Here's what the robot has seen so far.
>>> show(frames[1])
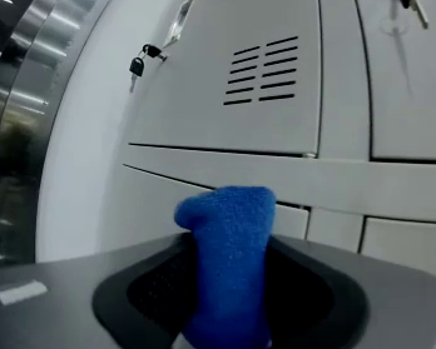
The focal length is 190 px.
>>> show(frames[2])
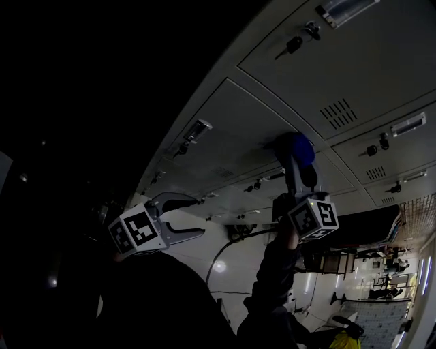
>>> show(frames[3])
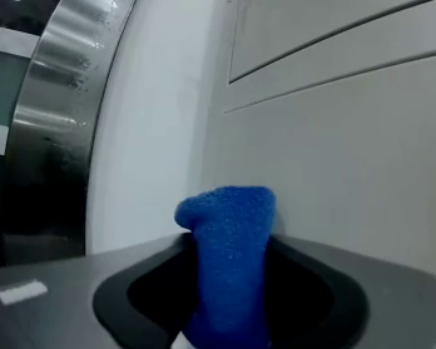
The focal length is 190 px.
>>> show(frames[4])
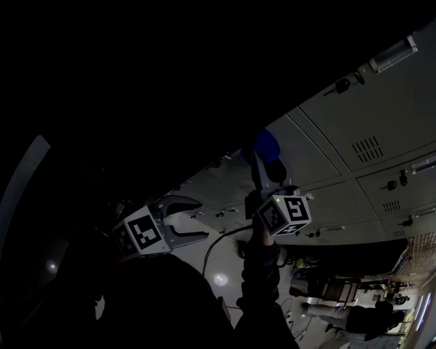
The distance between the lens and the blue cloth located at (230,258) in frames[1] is 3.4 inches.
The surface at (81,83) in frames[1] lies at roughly 10.4 inches from the camera.
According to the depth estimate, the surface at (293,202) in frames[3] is 4.1 inches from the camera.
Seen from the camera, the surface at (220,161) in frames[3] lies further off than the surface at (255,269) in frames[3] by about 3.3 inches.
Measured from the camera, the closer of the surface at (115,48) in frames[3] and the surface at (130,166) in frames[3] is the surface at (115,48) in frames[3].
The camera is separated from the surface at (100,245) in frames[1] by 11.5 inches.
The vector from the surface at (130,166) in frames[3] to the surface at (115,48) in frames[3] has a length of 5.0 inches.
